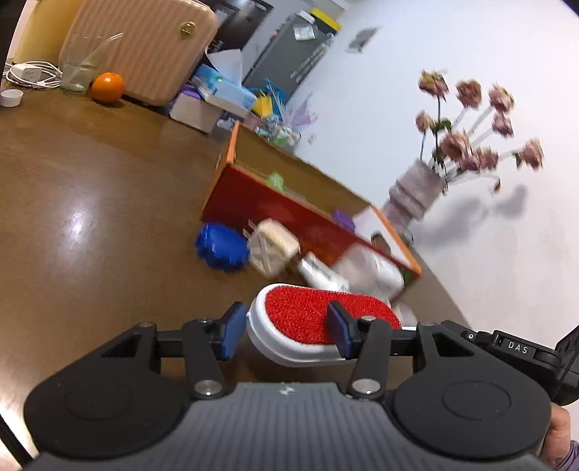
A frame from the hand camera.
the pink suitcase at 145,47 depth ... 35 cm.
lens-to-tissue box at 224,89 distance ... 43 cm.
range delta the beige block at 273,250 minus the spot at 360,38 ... -160 cm.
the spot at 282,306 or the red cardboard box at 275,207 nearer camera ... The spot at 282,306.
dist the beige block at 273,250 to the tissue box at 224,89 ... 35 cm.
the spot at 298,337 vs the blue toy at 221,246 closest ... The spot at 298,337.
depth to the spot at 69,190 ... 18 cm.
